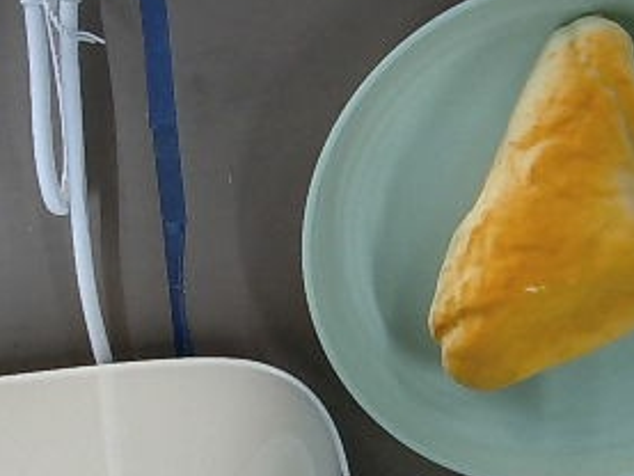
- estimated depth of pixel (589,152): 0.371 m.
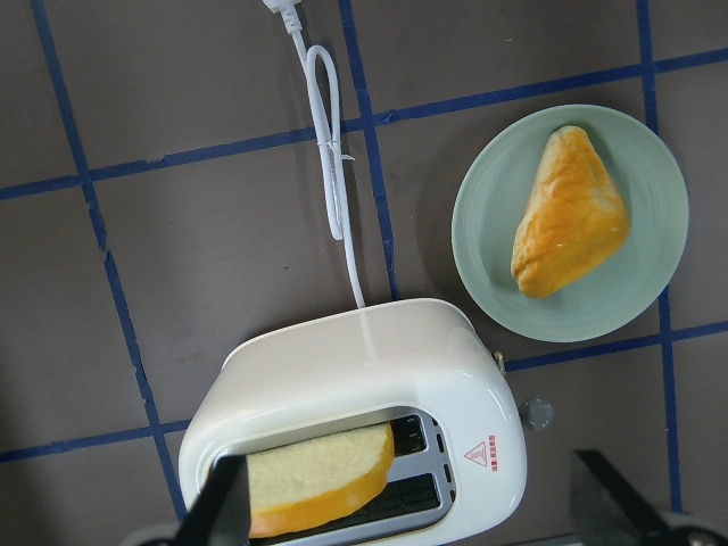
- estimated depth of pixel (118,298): 0.469 m.
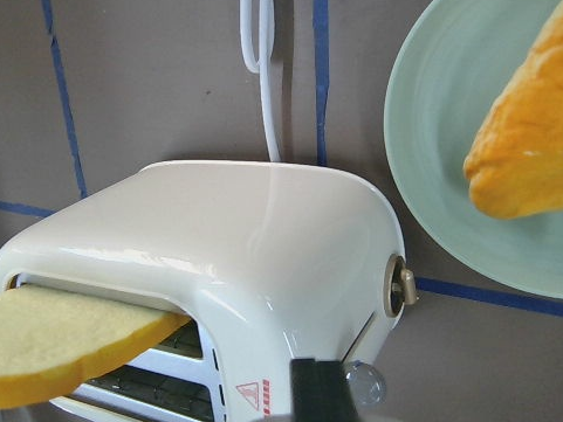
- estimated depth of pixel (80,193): 0.513 m.
